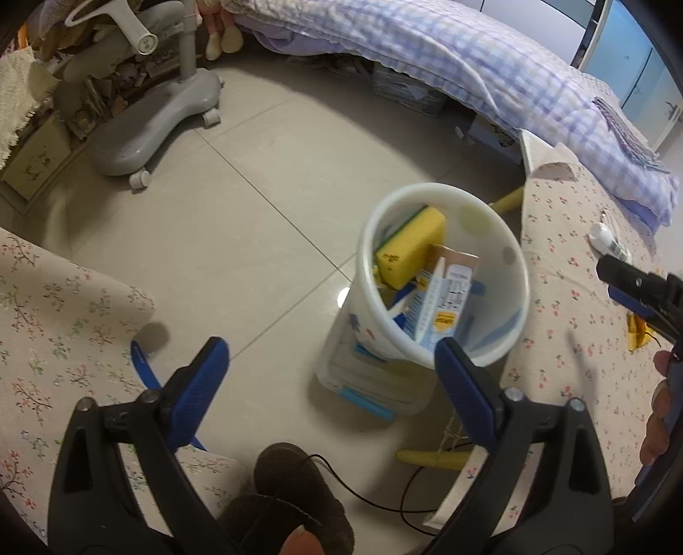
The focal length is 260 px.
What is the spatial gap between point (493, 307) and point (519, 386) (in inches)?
4.25

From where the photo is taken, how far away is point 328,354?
35.8cm

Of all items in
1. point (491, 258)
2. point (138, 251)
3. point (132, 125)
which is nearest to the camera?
point (491, 258)

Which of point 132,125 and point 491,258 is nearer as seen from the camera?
point 491,258

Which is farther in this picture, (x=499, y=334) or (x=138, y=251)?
(x=138, y=251)

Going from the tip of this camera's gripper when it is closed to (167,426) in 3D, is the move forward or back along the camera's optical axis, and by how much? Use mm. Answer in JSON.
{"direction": "back", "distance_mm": 73}

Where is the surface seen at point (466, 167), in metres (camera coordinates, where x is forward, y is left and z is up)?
(0.703, -0.423, 0.320)

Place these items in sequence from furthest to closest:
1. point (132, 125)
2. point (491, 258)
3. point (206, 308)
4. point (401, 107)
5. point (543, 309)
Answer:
point (401, 107), point (132, 125), point (206, 308), point (491, 258), point (543, 309)

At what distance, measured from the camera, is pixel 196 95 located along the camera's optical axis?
26.19 inches

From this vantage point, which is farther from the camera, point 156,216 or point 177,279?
point 156,216

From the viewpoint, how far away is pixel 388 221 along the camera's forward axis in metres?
0.253

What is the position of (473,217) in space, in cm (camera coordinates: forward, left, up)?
(26.3, -16.0, 5.8)

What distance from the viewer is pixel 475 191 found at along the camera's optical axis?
0.667 meters

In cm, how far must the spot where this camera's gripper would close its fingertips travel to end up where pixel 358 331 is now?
21.7

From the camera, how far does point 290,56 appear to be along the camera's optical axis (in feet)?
2.936

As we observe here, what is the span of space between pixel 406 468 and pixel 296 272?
464 mm

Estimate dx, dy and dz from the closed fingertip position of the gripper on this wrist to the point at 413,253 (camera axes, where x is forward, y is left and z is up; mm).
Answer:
(126, -82, 51)

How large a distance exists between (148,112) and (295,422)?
1.021 metres

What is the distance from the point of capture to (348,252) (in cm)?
56.3

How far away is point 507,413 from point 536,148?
46.4 centimetres

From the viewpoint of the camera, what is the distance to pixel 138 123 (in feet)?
1.970

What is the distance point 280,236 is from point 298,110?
501 millimetres

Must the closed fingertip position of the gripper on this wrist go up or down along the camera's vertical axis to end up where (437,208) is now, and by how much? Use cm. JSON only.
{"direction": "up", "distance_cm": 10.3}

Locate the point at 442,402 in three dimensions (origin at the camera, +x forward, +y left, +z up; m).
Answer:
(0.446, -0.223, -0.267)

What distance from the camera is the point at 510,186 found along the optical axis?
69.6 centimetres

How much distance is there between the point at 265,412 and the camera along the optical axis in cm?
42.5

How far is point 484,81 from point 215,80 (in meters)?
0.888
